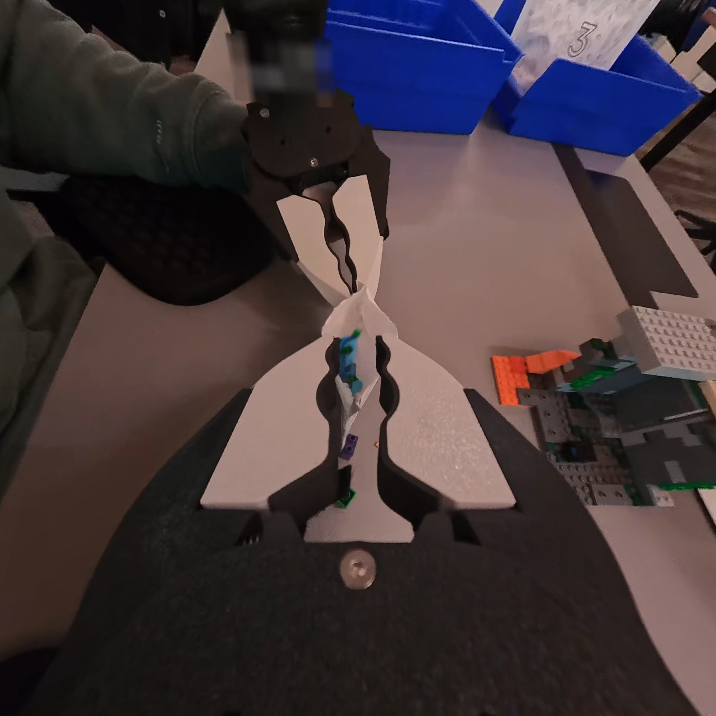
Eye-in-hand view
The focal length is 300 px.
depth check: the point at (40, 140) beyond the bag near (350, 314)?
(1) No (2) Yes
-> 2
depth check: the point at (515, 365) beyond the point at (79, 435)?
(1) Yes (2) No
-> 1
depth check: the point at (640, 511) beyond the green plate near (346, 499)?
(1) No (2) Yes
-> 2
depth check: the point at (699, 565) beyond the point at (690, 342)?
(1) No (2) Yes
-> 2
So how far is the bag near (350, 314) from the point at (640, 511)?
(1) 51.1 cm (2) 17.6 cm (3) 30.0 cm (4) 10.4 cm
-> 3
